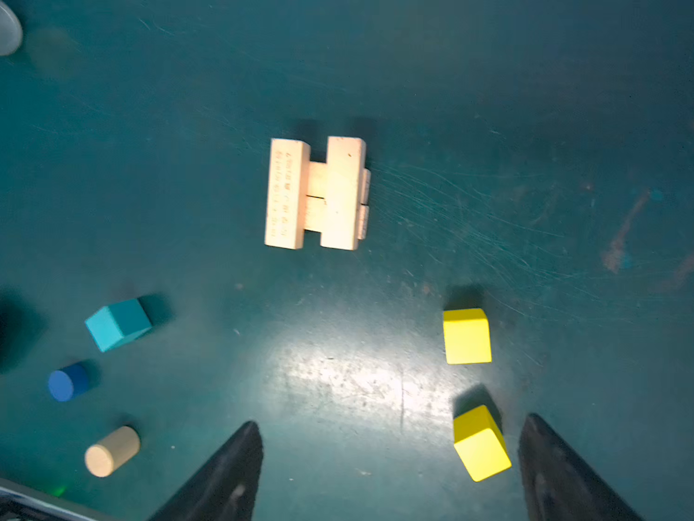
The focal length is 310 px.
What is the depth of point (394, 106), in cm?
24.6
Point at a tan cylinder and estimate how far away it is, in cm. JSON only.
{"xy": [117, 447], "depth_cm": 29.8}
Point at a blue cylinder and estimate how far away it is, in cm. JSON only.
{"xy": [67, 383], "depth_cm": 30.7}
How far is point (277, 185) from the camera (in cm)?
23.7
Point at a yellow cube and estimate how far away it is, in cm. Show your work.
Location: (480, 445)
Edges: (458, 454), (501, 433)
Size in the image = √((501 − 458)² + (454 − 433)²) = 48 px
True size ≈ 3.4 cm
Depth = focal length × true size / size in the image = 310 × 3.4 / 48 = 22.0 cm
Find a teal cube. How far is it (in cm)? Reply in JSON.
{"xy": [117, 325], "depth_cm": 27.5}
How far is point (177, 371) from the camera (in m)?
0.30
